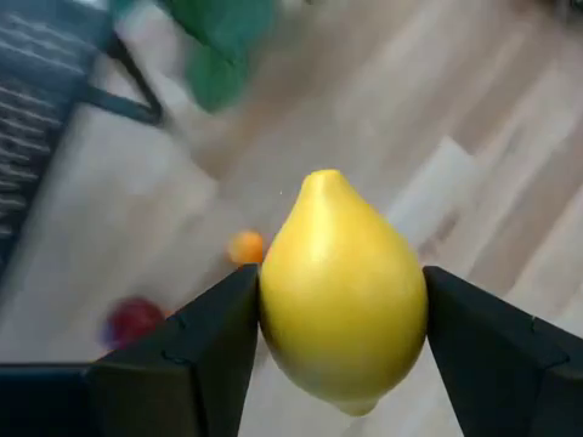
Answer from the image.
Which one, the smooth yellow plastic lemon or the dark red fruit seen at column 135, row 317, is not the leftmost of the two?
Answer:
the smooth yellow plastic lemon
Suppose the image is cut in two down the middle and only the left piece is saved. Is the dark red fruit seen at column 135, row 317 in the saved piece?
Answer:
yes
From the camera's perspective, should a hand pushing the orange ball sideways away from the gripper start on its left or right side?
Answer:
right
Sweeping a vertical line from the image's left edge toward its right, would it reach the orange ball before the smooth yellow plastic lemon?
Answer:
yes
If the orange ball and the smooth yellow plastic lemon were lined up directly in front of the lens without changing how far each is from it, which would stay fully visible, the smooth yellow plastic lemon or the orange ball?
Answer:
the smooth yellow plastic lemon
If an editor dragged the two together until they overlapped, respecting occlusion by depth, which of the smooth yellow plastic lemon or the orange ball would stay fully visible?
Answer:
the smooth yellow plastic lemon
